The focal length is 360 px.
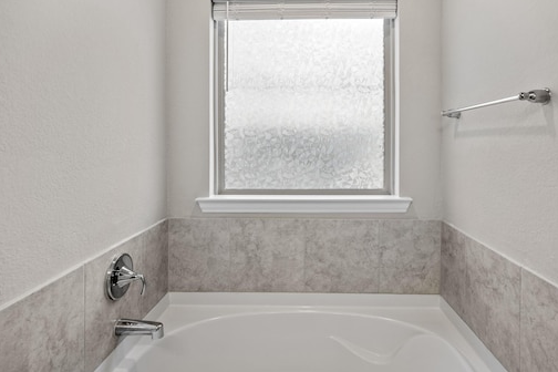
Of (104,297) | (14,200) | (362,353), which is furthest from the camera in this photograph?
(362,353)

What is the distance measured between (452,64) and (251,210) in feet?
3.69

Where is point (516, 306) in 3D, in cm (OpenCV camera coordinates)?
(71, 36, 102)

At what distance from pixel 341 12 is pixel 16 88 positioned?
1.40 m

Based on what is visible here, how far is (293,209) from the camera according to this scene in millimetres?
1712

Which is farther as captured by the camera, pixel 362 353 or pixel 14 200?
pixel 362 353

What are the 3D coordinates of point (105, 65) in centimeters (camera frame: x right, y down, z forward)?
(-55, -39, 119)

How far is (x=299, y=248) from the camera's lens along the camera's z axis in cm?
173

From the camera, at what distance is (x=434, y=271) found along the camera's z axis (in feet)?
5.56

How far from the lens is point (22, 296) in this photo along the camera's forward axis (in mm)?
862

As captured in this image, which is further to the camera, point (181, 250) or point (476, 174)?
point (181, 250)

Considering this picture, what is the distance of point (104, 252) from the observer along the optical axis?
1.21 meters

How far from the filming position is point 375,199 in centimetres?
167

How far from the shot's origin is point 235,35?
6.10 ft

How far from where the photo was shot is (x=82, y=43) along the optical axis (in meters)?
1.06

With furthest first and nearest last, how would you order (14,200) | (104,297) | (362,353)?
1. (362,353)
2. (104,297)
3. (14,200)

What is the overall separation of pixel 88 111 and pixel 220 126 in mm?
835

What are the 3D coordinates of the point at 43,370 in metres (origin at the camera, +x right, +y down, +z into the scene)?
(-0.57, 0.45, 0.93)

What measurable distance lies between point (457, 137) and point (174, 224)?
1.36m

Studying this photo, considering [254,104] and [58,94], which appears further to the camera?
[254,104]

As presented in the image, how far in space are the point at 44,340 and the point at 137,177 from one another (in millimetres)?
658

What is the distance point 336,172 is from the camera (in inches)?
72.6

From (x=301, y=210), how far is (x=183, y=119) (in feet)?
2.37
